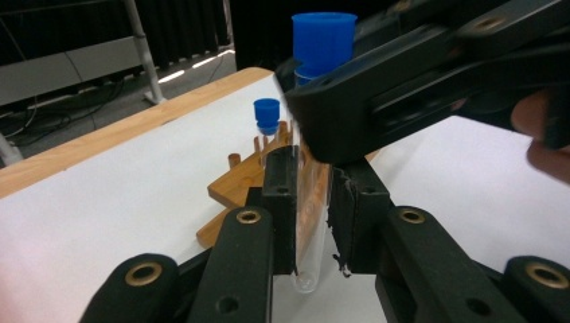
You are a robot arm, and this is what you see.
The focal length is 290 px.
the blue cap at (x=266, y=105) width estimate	14mm.
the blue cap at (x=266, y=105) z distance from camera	180mm.
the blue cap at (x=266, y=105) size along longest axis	22mm.
